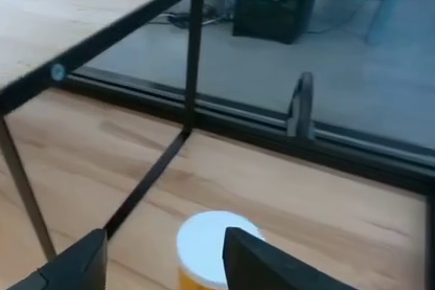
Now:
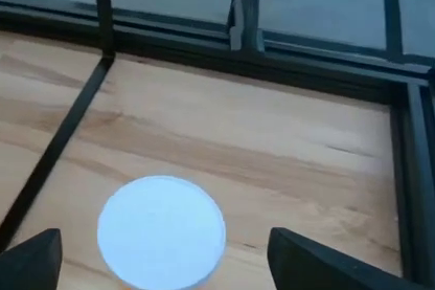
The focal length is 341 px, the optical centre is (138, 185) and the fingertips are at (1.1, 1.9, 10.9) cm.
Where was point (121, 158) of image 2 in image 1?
[190, 206]
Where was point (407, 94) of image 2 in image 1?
out of view
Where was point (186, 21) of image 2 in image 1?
[253, 108]
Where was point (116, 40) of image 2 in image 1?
[196, 119]
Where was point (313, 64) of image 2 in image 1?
[357, 154]
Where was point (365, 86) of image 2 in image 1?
[405, 177]
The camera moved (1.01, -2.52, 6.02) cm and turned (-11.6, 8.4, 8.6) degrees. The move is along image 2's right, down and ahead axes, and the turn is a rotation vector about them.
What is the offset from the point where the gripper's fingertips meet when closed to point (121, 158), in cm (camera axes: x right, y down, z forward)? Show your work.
Match in image 1: (190, 206)
Lens distortion: small
With the camera's turn undone = (190, 206) rotated by (11.6, -8.4, -8.6) degrees = (137, 133)
Disparity in y = 133 - 158 = -25 px
Pixels from centre = 133 - 185 = -52 px
Depth = (focal length * move down - pixels from centre * move ahead) / disparity = (341 * (-2.52) - (-52) * 6.02) / (-25) = (-859.32 - (-313.04)) / (-25) = -546.28 / (-25) = 21.9 cm
Right of the camera = (x - centre x) * depth / focal length = (121 - 138) * 21.9 / 341 = -1.1 cm
Down from the camera = (y - centre y) * depth / focal length = (158 - 185) * 21.9 / 341 = -1.7 cm
Offset = (right, down, depth) - fingertips = (-1.1, -1.7, 21.9) - (1.1, 1.9, 10.9) = (-2.2, -3.6, 11.0) cm
Between the fingers? no
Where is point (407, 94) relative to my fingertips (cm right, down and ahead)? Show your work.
Match in image 1: out of view, so can't triangulate
Depth by eye ~ 22.2 cm
Right of the camera ~ 17.7 cm
Down from the camera ~ -6.0 cm
Offset = (right, down, depth) - fingertips = (17.7, -6.0, 22.2) - (1.1, 1.9, 10.9) = (16.6, -7.9, 11.3) cm
Between the fingers? no
